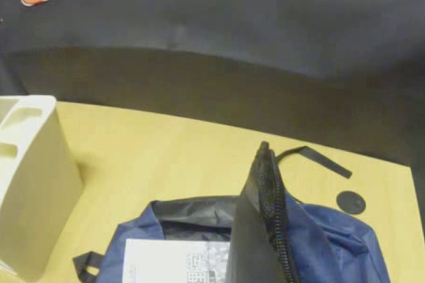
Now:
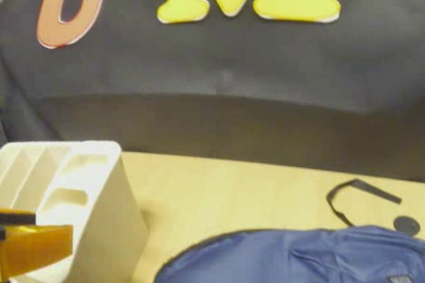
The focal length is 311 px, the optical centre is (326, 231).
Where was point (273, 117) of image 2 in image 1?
[224, 76]
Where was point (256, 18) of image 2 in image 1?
out of view
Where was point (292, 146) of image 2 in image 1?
[241, 108]
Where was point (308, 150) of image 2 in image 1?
[258, 113]
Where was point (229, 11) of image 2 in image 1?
out of view
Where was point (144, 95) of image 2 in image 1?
[103, 48]
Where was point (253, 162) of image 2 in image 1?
[202, 122]
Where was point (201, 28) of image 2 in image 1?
out of view
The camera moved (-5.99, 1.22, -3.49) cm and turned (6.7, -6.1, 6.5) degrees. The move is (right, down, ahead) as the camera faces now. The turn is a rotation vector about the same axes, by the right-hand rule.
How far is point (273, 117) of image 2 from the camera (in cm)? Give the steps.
Same point in image 1: (224, 76)
Lens distortion: too large to triangulate
Depth by eye ≈ 55.5 cm
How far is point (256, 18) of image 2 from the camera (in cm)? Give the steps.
Same point in image 1: out of view, so can't triangulate
Depth by eye ≈ 39.5 cm
